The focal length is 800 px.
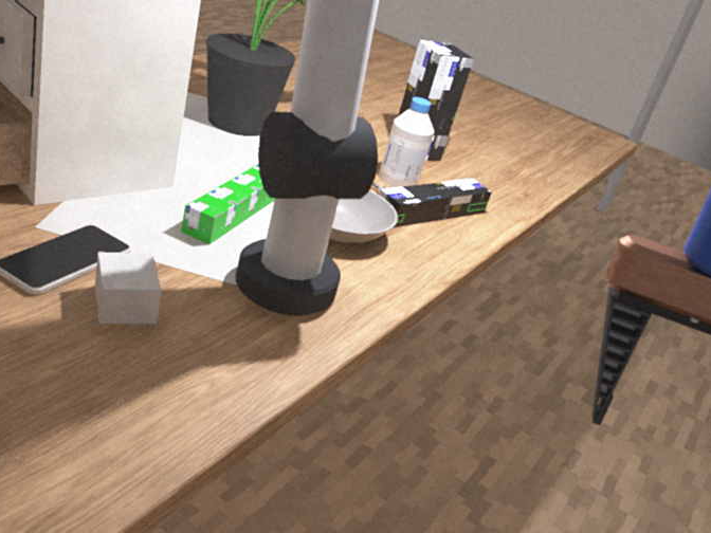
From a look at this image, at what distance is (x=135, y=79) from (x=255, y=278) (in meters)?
0.300

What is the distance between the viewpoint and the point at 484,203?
128.5cm

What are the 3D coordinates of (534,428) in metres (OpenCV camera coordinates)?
(0.537, 0.486, 2.386)

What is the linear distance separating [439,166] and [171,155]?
0.527m

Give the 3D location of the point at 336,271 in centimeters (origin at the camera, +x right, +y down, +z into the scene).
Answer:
(-2.2, 0.6, 96.1)

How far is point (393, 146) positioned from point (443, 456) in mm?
1167

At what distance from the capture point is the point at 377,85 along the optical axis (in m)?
1.743

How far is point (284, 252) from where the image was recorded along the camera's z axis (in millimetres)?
905

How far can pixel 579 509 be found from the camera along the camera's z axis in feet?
7.015

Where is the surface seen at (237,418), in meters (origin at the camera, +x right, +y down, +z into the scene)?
(-0.112, 0.144, 0.757)

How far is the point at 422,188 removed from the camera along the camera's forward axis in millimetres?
1222

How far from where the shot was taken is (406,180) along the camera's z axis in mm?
1295

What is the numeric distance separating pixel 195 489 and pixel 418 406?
5.545ft

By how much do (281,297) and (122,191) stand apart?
0.308 metres

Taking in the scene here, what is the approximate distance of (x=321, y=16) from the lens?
79.3 centimetres

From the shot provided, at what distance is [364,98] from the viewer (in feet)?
5.391

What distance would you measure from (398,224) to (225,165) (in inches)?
10.95

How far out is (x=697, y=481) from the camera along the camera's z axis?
2.362 meters
